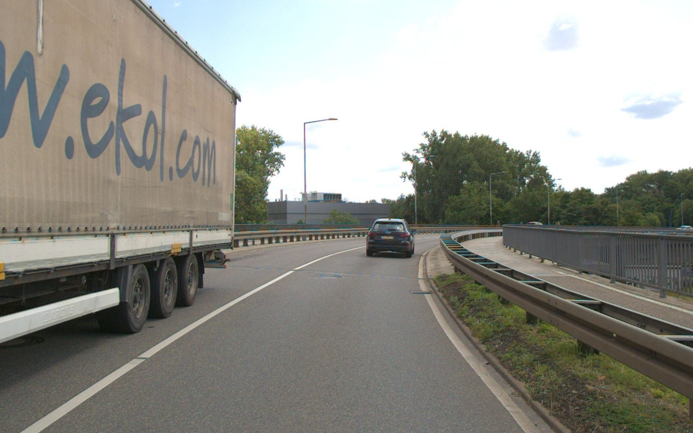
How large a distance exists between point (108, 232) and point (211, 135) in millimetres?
5137

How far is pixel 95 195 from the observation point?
6827 mm

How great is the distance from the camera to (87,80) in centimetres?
665

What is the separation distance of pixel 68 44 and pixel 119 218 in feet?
6.48

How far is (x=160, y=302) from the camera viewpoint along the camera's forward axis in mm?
9377

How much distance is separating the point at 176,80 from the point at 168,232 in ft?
7.20

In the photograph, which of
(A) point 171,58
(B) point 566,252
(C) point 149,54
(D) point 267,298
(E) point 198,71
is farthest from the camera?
(B) point 566,252

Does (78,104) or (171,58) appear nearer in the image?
(78,104)

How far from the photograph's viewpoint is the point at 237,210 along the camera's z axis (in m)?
14.2

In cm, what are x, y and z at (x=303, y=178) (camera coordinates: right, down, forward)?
(-329, -278, 5099)

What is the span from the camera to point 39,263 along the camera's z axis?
5.67 m

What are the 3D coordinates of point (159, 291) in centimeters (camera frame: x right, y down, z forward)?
(-263, 101, 932)

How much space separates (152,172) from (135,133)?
79 cm

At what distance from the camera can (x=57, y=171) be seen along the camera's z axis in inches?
236

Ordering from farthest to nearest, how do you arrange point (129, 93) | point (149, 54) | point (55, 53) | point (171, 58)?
1. point (171, 58)
2. point (149, 54)
3. point (129, 93)
4. point (55, 53)

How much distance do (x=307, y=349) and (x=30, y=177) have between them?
3736mm

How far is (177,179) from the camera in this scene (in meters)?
9.79

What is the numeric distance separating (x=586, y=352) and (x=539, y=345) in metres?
0.76

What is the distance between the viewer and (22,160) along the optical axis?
533 centimetres

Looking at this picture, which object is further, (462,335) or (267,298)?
(267,298)

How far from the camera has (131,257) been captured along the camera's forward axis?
781 centimetres

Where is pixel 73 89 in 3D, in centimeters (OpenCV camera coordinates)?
(-263, -117, 636)

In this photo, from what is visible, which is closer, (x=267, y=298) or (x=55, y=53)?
(x=55, y=53)
